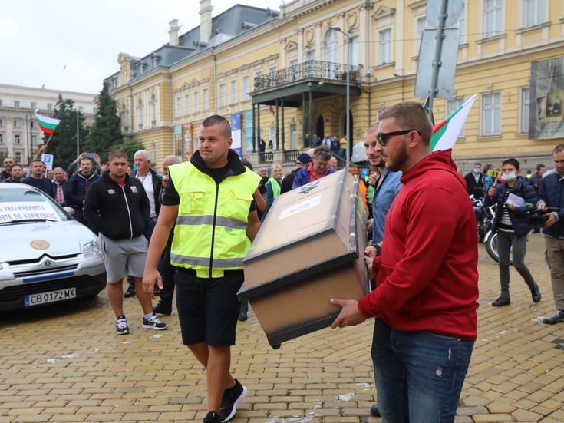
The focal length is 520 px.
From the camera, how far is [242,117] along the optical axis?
41.3 m

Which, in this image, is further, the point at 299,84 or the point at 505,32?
the point at 299,84

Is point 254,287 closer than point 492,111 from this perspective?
Yes

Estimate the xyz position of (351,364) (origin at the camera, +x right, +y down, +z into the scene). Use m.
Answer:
(0.65, 1.41, 4.79)

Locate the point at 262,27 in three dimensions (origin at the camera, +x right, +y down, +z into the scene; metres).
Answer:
(-1.38, -13.25, 37.30)

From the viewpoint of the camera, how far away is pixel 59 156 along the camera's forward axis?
6496 cm

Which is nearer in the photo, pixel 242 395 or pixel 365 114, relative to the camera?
pixel 242 395

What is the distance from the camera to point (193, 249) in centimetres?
354

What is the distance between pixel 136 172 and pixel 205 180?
5292mm

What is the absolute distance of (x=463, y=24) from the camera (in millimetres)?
24294

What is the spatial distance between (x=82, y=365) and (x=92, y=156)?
18.4 ft

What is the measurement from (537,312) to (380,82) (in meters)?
23.6

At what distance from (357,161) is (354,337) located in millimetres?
18065

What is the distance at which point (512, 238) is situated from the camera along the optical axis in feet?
22.3

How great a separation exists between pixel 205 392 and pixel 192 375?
0.41 meters

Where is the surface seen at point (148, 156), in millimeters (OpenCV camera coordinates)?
(-1961, -811, 7629)

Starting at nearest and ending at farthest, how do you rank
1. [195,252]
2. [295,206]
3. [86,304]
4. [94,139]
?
[295,206]
[195,252]
[86,304]
[94,139]

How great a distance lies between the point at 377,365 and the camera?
2.56 metres

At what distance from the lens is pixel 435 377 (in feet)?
7.17

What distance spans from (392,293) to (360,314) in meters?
0.19

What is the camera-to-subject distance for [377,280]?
2482 millimetres

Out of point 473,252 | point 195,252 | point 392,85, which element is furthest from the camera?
point 392,85

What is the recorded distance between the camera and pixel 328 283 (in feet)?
7.50
